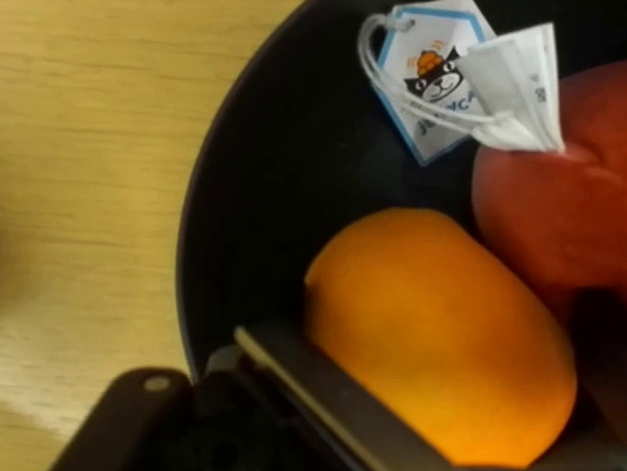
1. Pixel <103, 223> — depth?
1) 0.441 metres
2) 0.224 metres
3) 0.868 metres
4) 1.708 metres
2
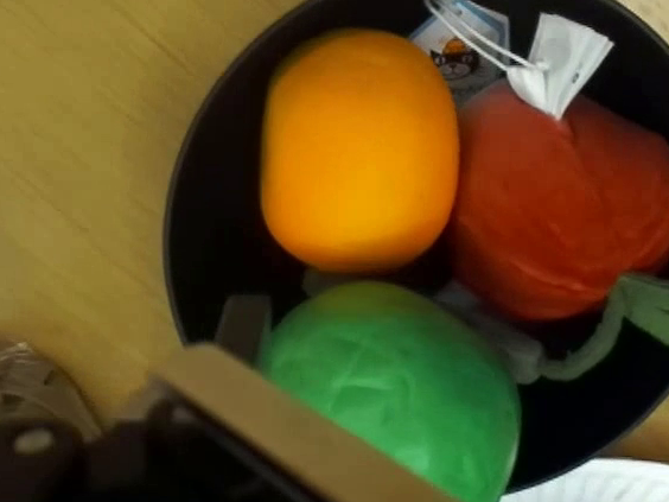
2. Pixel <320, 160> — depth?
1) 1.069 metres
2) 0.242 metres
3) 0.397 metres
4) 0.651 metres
2
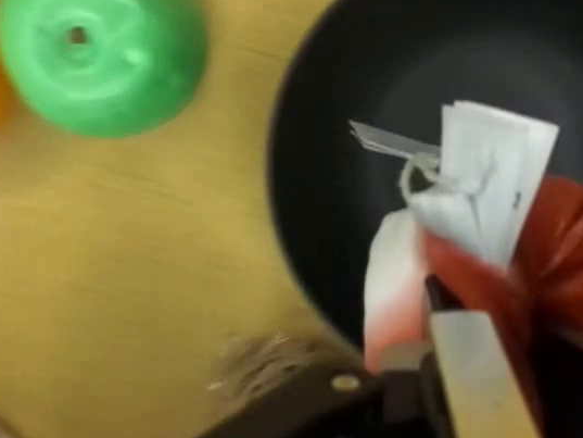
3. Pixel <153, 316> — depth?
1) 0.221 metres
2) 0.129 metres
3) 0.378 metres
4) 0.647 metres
3
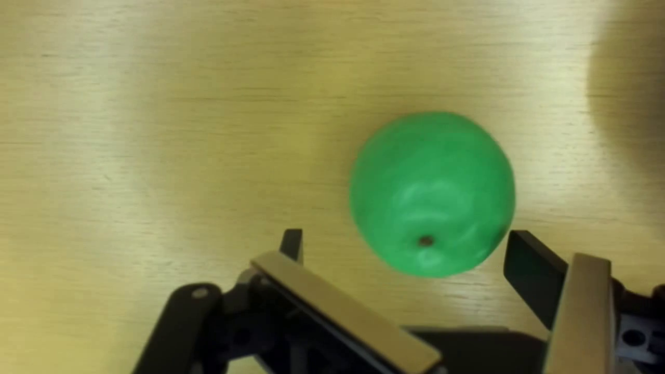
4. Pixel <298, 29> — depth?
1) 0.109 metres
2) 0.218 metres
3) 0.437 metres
2
